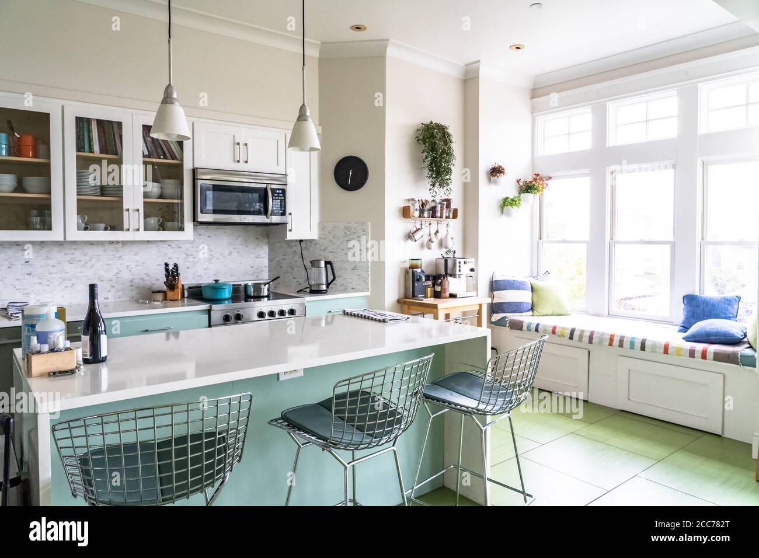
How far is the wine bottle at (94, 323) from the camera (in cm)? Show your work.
Edge pixels: (94, 283), (94, 364)
Real span ≈ 30.3 cm
Apparent span = 364 − 283 = 81 px
Focal length ≈ 550 px
Depth = focal length × real span / apparent span = 550 × 30.3 / 81 = 205.7 cm
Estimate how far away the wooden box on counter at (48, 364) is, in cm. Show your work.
Edge pixels: (26, 366), (77, 360)
Real span ≈ 17.4 cm
Apparent span = √((77 − 26)² + (366 − 360)²) = 51 px
Depth = focal length × real span / apparent span = 550 × 17.4 / 51 = 187.6 cm
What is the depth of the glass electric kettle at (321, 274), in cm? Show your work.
Edge pixels: (321, 259), (321, 293)
Real span ≈ 28.5 cm
Apparent span = 293 − 259 = 34 px
Depth = focal length × real span / apparent span = 550 × 28.5 / 34 = 461.0 cm
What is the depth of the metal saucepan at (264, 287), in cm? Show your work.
Edge pixels: (244, 285), (280, 277)
Real span ≈ 31.2 cm
Apparent span = √((280 − 244)² + (285 − 277)²) = 37 px
Depth = focal length × real span / apparent span = 550 × 31.2 / 37 = 463.8 cm
